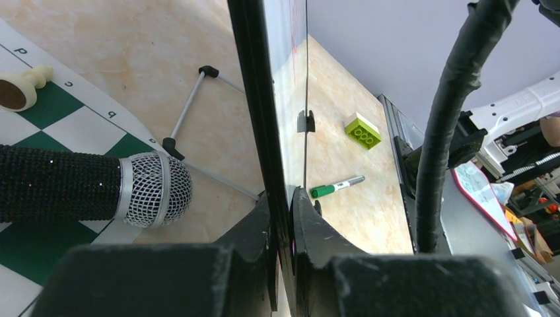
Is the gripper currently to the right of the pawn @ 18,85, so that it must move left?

Yes

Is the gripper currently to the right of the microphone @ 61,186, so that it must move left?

Yes

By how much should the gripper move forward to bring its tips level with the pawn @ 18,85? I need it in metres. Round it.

0.07 m

